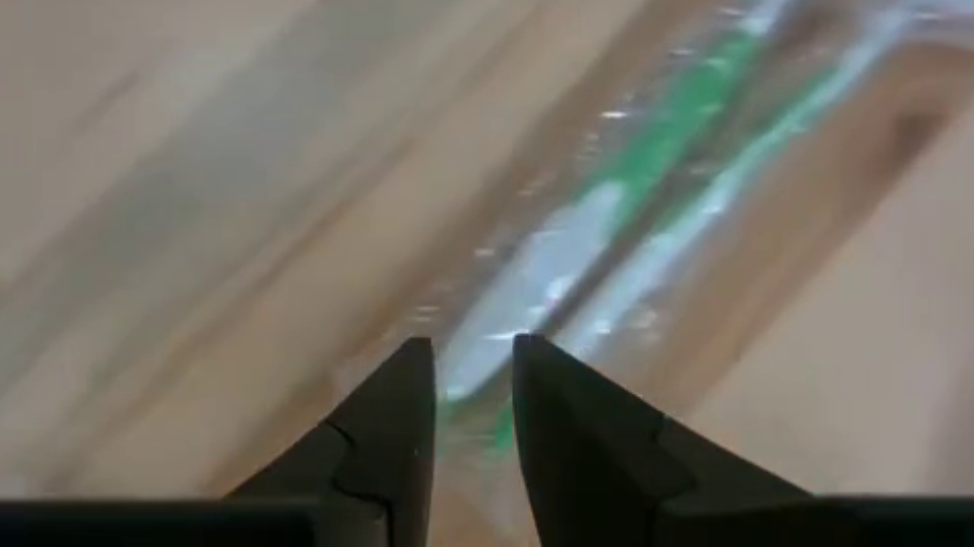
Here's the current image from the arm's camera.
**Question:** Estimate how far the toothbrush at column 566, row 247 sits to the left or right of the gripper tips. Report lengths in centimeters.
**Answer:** 2.3 cm to the right to line up with the toothbrush at column 566, row 247.

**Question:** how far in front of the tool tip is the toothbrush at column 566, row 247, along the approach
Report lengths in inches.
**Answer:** That'd be 1.7 in.

